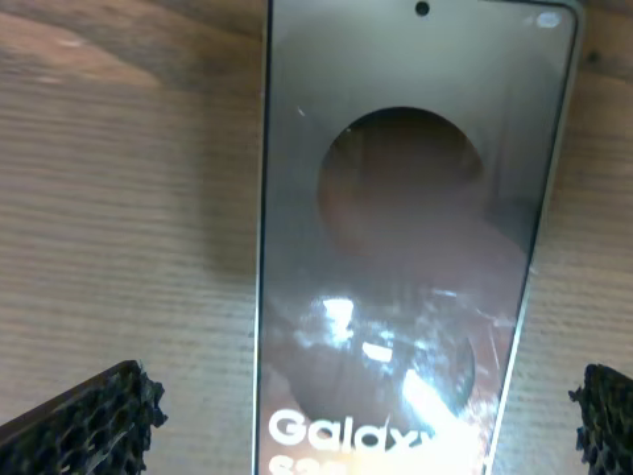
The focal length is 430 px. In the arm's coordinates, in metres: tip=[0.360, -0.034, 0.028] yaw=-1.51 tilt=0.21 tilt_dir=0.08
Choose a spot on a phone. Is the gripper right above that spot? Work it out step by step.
Phone: pixel (398, 238)
Where the gripper would land: (372, 326)
Error right in the picture: about 0.007 m
Error up in the picture: about 0.028 m
Picture right, in the arm's axes = (cos(yaw), sin(yaw)) = (cos(-1.51), sin(-1.51)) = (0.061, -0.998)
Picture up, in the arm's axes = (-sin(yaw), cos(yaw)) = (0.998, 0.061)
Move = error right * picture right + error up * picture up = 0.007 * (0.061, -0.998) + 0.028 * (0.998, 0.061) = (0.028, -0.005) m
Goal = tip + move = (0.360, -0.034) + (0.028, -0.005) = (0.388, -0.039) m
Length of the move = sqrt(0.028^2 + (-0.005)^2) = 0.028 m
Lined up (within 0.02 m)? 0.028 >= 0.02, so no
